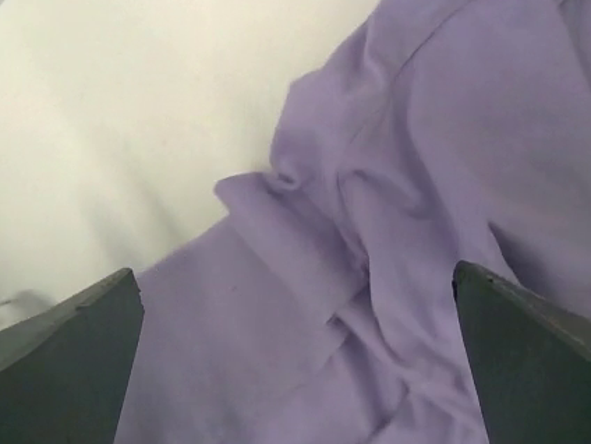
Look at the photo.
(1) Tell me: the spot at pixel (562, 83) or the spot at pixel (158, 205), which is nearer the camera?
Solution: the spot at pixel (562, 83)
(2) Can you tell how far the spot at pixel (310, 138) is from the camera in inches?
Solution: around 12.3 inches
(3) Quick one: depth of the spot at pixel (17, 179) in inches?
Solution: around 15.6 inches
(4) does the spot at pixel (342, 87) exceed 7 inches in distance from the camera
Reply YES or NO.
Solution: YES
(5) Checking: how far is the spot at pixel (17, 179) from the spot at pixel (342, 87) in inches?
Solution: around 9.9 inches
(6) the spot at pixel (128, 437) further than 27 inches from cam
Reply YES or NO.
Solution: NO
